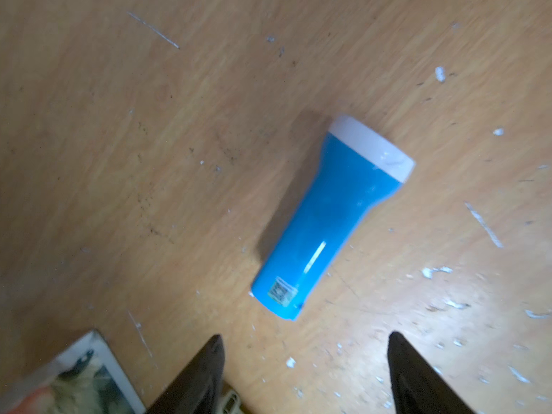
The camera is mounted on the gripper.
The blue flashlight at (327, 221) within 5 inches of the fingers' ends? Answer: Yep
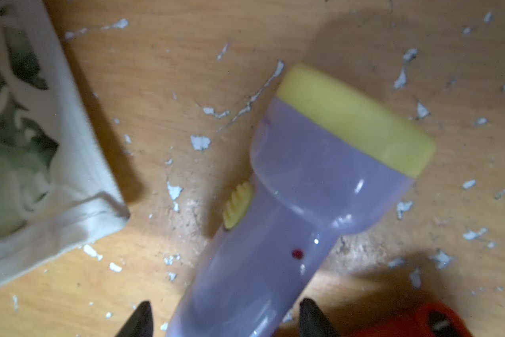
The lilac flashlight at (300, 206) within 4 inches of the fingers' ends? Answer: Yep
